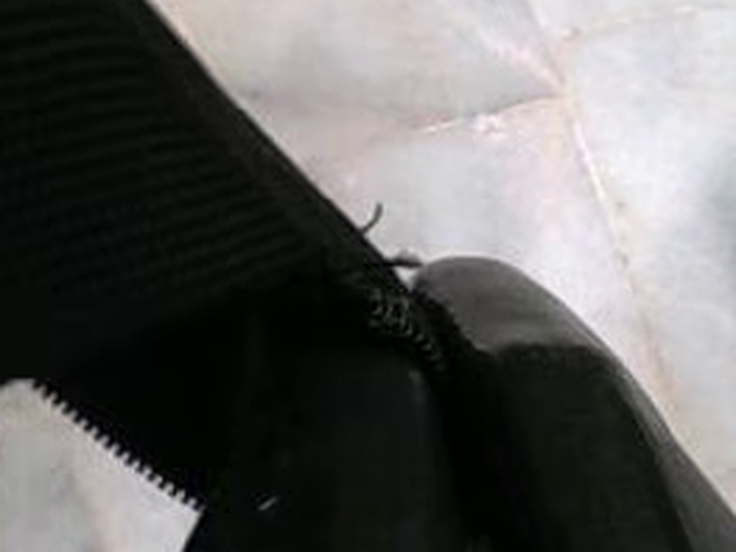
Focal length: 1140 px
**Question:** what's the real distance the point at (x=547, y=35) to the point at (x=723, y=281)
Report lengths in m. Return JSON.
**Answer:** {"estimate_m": 0.205}

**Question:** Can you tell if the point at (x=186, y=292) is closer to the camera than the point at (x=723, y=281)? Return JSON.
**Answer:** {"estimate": true}

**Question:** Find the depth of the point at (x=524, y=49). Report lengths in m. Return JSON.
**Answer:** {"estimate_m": 0.802}

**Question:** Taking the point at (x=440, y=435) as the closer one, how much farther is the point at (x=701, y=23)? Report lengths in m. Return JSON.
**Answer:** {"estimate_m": 0.768}

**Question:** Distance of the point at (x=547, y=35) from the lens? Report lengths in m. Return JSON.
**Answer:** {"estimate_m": 0.808}

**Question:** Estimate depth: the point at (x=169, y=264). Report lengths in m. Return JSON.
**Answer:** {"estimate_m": 0.069}

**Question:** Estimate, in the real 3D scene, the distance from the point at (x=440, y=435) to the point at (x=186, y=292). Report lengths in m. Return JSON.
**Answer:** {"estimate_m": 0.018}

